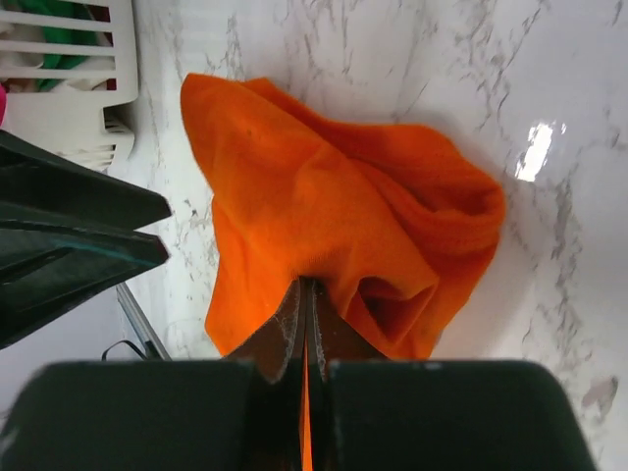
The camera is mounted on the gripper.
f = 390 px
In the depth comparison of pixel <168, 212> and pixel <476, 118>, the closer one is pixel <476, 118>.
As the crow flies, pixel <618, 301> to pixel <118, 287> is 34.2 inches.
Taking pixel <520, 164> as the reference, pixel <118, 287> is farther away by 26.8 inches.
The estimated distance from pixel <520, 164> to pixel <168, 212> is 6.4 inches.
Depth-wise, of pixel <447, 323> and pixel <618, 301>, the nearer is pixel <618, 301>.
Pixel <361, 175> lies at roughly 6.4 inches from the camera.
